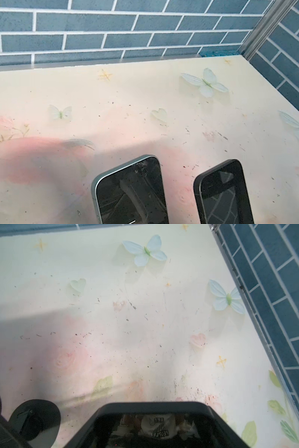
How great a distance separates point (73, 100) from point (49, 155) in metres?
0.121

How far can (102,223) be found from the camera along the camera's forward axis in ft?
0.627

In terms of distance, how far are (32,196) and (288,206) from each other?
429 millimetres

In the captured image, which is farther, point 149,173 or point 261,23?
point 261,23

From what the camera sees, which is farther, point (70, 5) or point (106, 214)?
point (70, 5)

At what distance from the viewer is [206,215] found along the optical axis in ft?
0.780

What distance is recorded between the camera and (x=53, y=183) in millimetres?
311

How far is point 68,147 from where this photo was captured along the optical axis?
1.177 ft

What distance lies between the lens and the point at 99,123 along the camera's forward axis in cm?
41.6

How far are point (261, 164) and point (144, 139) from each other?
234 millimetres

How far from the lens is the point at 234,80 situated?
0.691 m

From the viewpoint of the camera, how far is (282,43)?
771 millimetres

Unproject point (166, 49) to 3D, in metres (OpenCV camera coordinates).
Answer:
(0.032, -0.145, 0.658)

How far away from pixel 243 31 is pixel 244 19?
4.2 cm

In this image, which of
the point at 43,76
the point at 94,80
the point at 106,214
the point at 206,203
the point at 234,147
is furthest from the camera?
the point at 234,147

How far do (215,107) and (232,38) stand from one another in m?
0.274

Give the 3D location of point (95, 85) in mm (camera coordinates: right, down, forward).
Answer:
(-112, -48, 475)

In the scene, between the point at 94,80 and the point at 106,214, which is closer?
the point at 106,214

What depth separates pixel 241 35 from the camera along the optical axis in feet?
2.571

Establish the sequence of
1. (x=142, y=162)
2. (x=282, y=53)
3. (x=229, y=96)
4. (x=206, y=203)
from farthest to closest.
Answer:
(x=282, y=53), (x=229, y=96), (x=206, y=203), (x=142, y=162)

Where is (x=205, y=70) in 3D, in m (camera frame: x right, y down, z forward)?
(0.130, -0.093, 0.671)

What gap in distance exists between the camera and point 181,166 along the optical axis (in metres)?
0.428

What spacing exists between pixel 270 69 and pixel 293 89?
0.266ft
